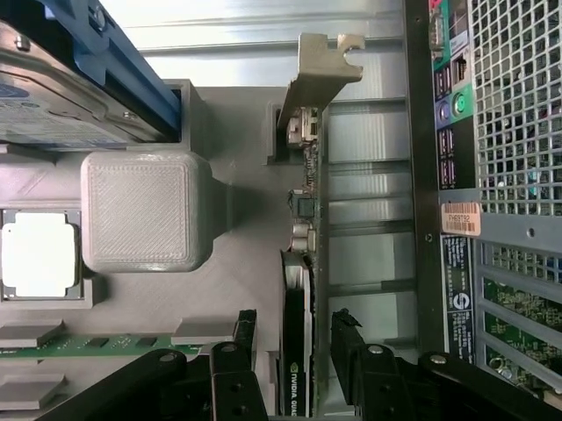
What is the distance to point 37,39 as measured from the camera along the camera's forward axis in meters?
0.07

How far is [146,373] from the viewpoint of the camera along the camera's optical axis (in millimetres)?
88

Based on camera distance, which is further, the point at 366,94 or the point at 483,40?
the point at 366,94

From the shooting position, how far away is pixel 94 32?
91 millimetres

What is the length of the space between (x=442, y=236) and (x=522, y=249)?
0.07 m

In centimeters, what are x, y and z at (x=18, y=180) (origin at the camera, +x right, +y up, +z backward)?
(-16.3, 2.1, -21.3)

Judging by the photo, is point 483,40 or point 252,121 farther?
point 252,121

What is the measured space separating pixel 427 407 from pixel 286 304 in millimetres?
69

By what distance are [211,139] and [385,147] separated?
0.11 metres

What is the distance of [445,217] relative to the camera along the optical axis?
20.5cm

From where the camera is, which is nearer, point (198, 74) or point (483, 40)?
point (483, 40)

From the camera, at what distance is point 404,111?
226 mm

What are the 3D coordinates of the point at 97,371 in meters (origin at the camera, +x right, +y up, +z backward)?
(-0.116, -0.100, -0.217)

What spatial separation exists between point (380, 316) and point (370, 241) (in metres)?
0.05

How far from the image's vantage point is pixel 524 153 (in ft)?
0.46

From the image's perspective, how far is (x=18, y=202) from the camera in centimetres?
20.6

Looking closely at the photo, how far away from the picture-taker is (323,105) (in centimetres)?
13.3
